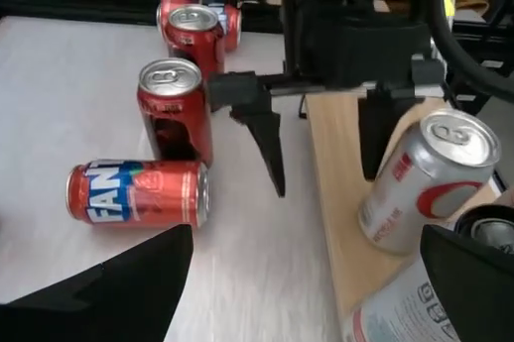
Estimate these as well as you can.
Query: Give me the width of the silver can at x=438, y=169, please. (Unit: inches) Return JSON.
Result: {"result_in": 2.5}
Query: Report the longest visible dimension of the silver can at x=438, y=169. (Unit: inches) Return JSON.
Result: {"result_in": 5.1}
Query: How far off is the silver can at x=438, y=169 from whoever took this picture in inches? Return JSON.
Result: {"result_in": 8.4}
